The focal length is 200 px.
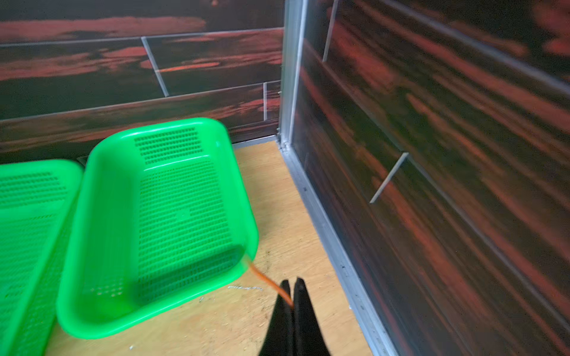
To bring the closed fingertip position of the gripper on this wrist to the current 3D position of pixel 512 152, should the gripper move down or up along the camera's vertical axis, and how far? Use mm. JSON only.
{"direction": "up", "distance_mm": 68}

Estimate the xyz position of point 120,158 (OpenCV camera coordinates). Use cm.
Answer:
(-37.5, -3.6, 43.7)

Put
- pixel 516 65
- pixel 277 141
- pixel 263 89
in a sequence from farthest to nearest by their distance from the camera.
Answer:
pixel 277 141, pixel 263 89, pixel 516 65

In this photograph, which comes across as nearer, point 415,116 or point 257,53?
point 415,116

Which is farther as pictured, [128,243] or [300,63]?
[300,63]

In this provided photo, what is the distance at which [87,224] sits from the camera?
1.036 feet

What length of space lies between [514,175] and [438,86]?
9.4 cm

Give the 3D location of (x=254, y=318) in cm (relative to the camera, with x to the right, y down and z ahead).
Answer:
(-6.2, 23.0, 34.1)

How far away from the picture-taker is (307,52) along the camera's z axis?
1.358ft

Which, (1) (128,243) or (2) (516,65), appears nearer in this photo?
(2) (516,65)

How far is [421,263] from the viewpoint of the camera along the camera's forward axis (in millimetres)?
263

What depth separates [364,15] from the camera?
0.255 metres

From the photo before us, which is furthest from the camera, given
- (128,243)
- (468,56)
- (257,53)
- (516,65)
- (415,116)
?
(257,53)

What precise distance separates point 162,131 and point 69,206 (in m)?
0.207

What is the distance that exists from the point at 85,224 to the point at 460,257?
51.4cm

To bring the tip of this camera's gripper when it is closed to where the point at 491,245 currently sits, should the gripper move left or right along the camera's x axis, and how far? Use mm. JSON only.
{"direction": "right", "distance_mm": 184}

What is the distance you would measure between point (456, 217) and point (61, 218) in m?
0.543

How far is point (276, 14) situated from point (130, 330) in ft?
1.945

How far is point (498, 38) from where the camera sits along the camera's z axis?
0.482 feet

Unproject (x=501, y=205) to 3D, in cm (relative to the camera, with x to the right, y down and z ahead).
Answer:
(17.8, 2.4, 16.8)

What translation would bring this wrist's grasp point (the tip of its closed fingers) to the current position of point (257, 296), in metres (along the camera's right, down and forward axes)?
(-0.060, 0.155, 0.267)

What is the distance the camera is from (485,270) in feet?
0.630

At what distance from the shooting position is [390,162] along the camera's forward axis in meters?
0.271

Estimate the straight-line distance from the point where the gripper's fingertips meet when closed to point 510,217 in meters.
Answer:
0.196

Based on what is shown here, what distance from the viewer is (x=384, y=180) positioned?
0.288 m

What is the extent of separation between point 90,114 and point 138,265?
11.84 inches

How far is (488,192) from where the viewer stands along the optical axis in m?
0.174
